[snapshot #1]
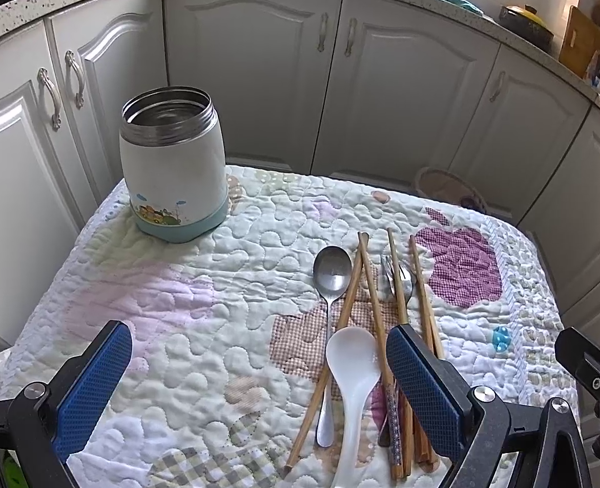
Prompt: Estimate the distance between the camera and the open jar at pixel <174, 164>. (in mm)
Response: 236

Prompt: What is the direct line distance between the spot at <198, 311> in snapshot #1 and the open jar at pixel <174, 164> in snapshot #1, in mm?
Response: 127

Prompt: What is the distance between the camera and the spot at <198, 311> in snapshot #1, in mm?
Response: 257

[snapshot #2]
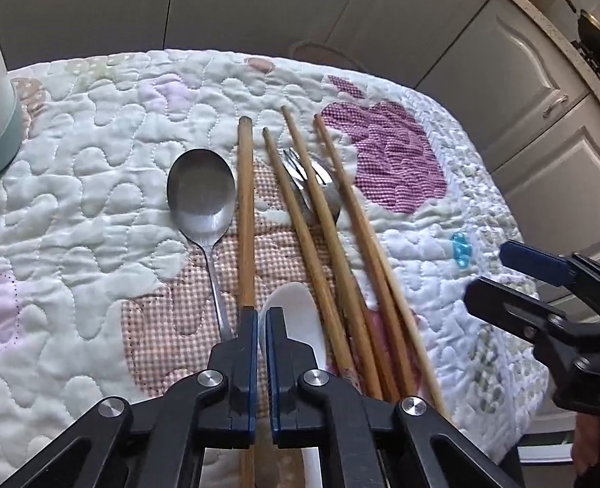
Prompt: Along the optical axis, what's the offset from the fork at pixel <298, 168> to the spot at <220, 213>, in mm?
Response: -36

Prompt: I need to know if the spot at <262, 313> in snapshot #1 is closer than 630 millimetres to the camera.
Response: Yes

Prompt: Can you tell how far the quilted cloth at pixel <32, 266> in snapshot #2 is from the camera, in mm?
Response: 115

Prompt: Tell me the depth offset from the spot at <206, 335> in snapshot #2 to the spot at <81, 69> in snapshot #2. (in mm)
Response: 23

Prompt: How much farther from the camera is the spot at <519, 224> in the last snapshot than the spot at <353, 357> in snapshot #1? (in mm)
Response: 574

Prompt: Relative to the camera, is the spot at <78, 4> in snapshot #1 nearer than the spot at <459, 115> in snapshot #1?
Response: Yes

